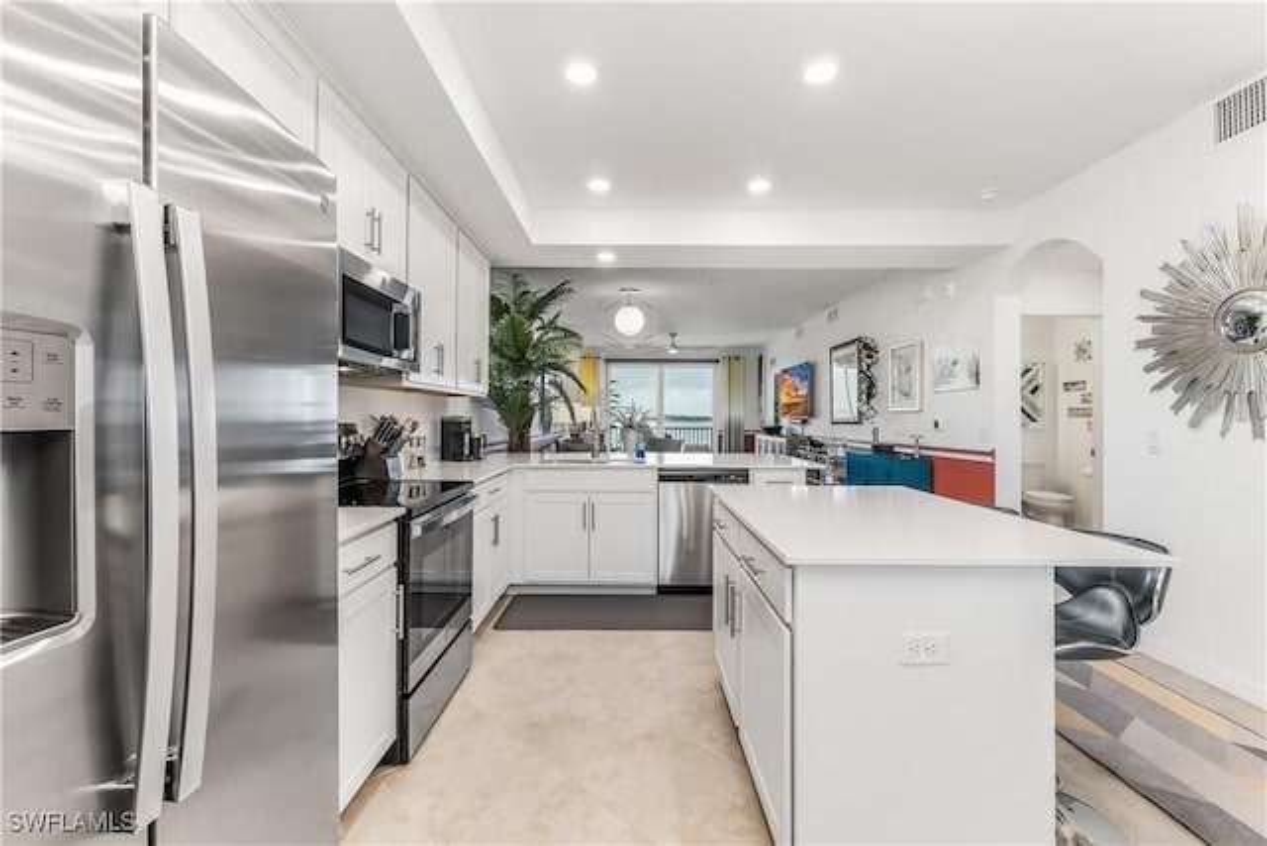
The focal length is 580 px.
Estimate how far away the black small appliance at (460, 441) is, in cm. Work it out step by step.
Edges: (460, 416), (460, 461)
Physical size ≈ 31.1 cm
Apparent size = 461 − 416 = 45 px
Depth = focal length × physical size ÷ apparent size = 580 × 31.1 ÷ 45 = 400.8 cm
